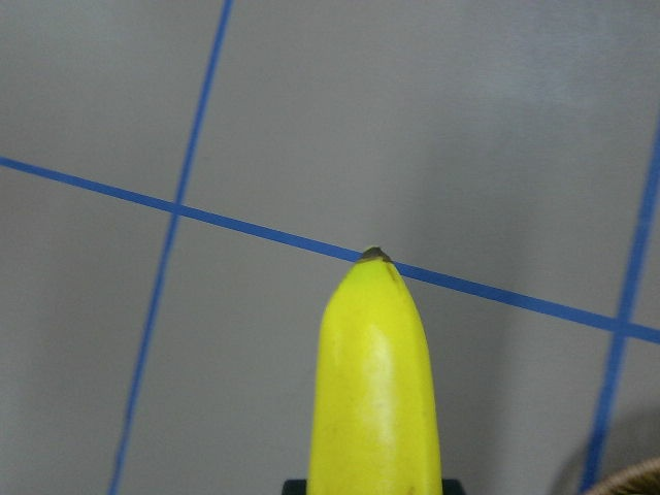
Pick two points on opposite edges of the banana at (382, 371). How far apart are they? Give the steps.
Physical span ~ 3.5 cm
Endpoints: (317, 371), (430, 371)
Span in pixels = 430 - 317 = 113 px
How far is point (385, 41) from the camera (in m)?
0.427
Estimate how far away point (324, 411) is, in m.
0.142
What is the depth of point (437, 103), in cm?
40.7
